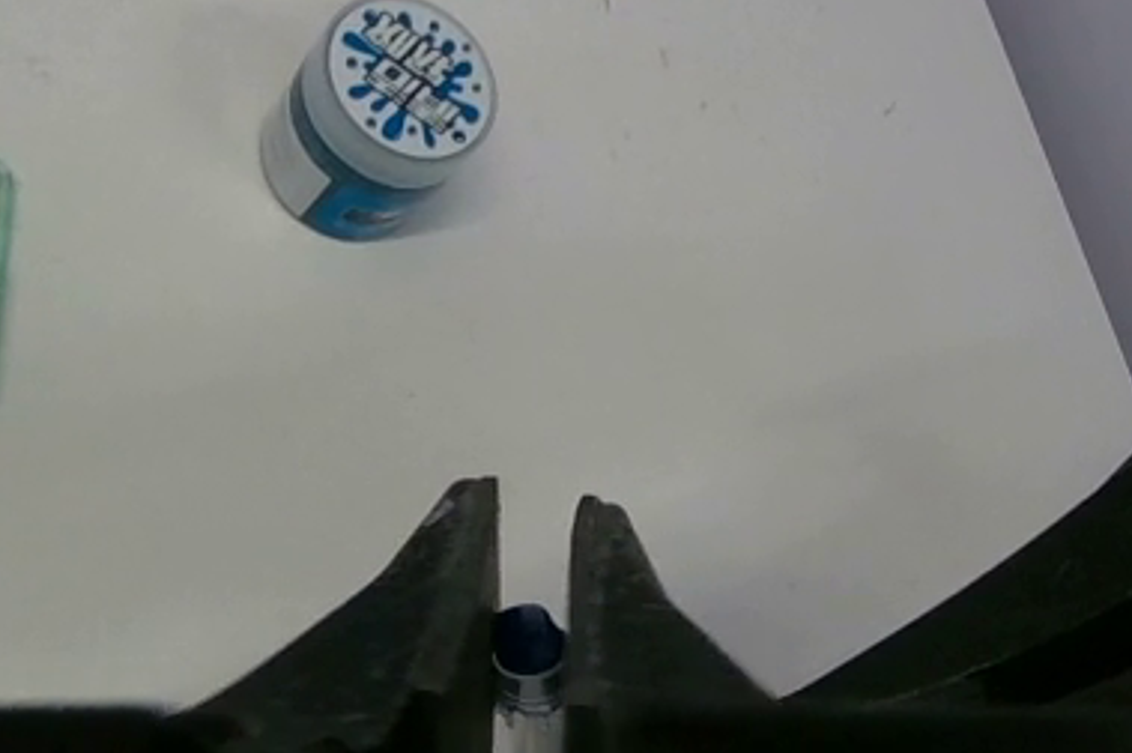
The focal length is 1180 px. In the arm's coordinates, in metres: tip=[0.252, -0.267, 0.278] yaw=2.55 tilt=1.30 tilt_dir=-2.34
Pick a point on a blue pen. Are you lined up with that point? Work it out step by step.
Blue pen: at (530, 646)
Going straight down, the gripper lands at: (108, 703)
Gap right in the picture ≈ -0.004 m
Gap up in the picture ≈ -0.017 m (as if seen from straight overhead; perspective puts the point's pixel above the landing spot)
Picture right, in the arm's axes = (cos(yaw), sin(yaw)) = (cos(2.55), sin(2.55)) = (-0.830, 0.558)
Picture up, in the arm's axes = (-sin(yaw), cos(yaw)) = (-0.558, -0.830)
Move = gap right × picture right + gap up × picture up = -0.004 × (-0.830, 0.558) + (-0.017) × (-0.558, -0.830) = (0.013, 0.012) m
Target = tip + move = (0.252, -0.267) + (0.013, 0.012) = (0.265, -0.255) m
Distance to move = √(0.013² + 0.012²) = 0.018 m
Lined up (within 0.02 m)? 0.018 < 0.02, so yes
